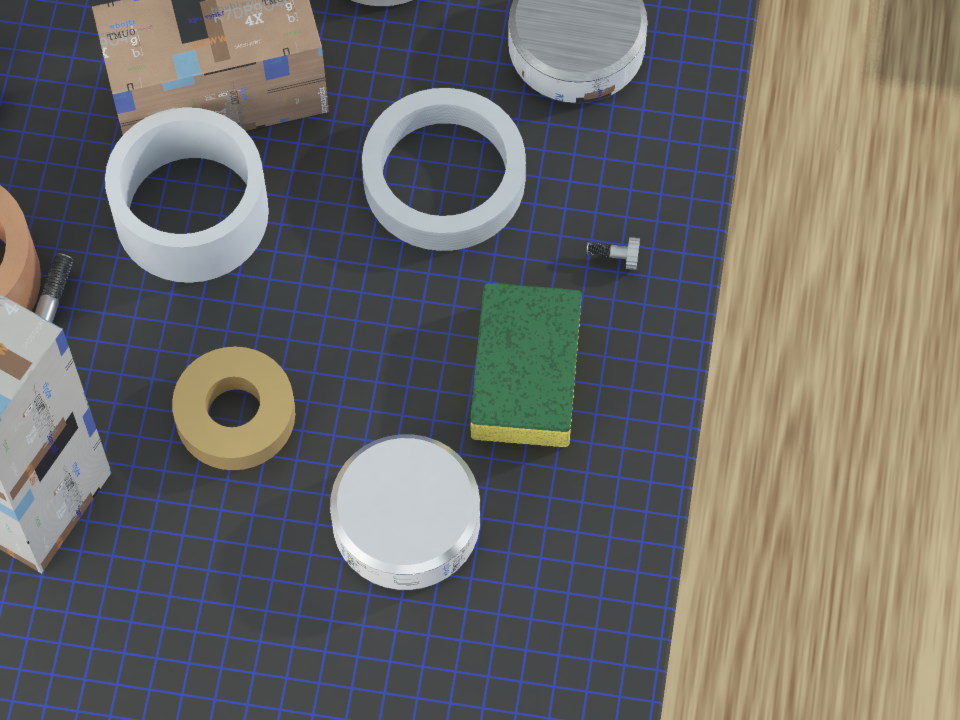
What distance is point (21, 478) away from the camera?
1.486 meters

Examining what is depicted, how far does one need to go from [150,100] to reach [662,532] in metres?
0.395

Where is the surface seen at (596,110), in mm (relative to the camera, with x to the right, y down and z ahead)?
(72, -154, 1714)

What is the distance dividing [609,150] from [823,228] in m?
0.814

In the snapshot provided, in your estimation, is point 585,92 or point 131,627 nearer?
point 131,627

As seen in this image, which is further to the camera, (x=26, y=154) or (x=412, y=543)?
(x=26, y=154)

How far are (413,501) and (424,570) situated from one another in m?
0.041

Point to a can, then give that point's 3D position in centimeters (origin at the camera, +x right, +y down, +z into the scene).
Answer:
[405,511], at (-4.2, 8.6, 157.1)

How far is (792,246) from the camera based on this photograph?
2.477m

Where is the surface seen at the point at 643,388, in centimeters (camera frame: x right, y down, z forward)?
(9.6, 1.7, 163.9)

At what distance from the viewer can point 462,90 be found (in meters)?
1.693

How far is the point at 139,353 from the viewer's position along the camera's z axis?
1.649m

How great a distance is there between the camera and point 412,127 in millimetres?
1704

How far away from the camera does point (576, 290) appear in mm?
1632

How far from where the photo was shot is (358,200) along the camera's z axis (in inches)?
66.52

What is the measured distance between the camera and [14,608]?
1.585 meters

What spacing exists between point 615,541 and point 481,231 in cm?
20.7
